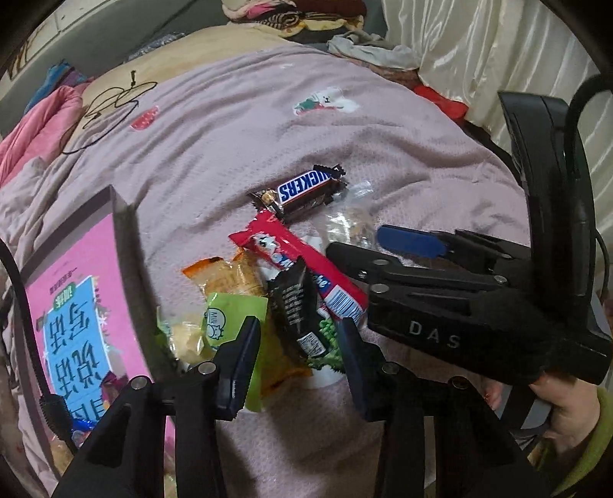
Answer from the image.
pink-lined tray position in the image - (127,245)
